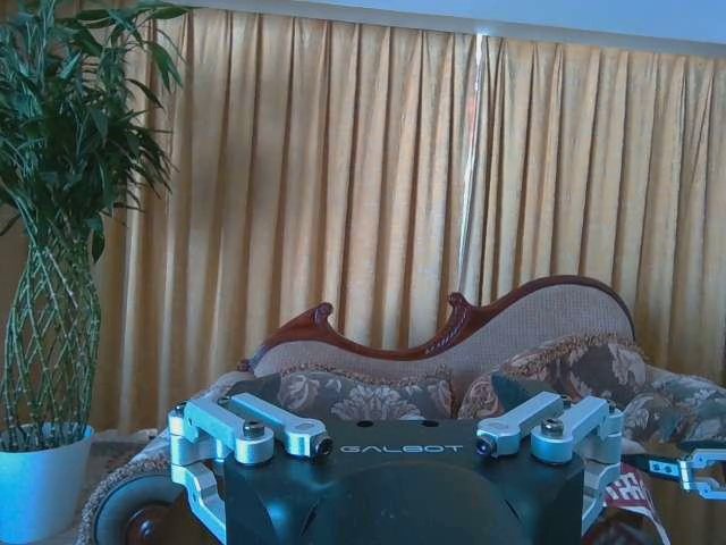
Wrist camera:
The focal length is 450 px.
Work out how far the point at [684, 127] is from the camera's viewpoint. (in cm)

about 254.0 cm

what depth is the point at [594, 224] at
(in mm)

about 2528 mm

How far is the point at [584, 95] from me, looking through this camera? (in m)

about 2.506 m

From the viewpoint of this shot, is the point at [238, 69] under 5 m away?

yes

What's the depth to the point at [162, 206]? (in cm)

about 236.4 cm

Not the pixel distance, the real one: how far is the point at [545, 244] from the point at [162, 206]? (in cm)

about 210.2 cm

